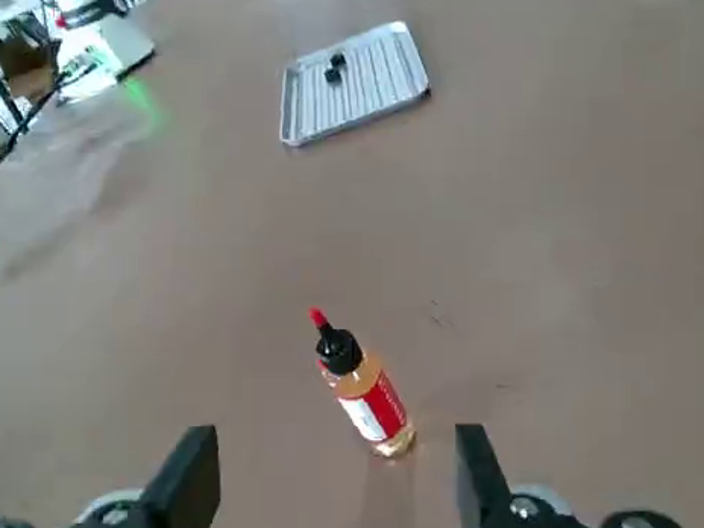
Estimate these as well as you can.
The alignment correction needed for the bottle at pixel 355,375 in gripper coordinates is 0.1 cm left and 4.4 cm down.
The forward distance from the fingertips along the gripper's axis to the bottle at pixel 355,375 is 17.0 cm.
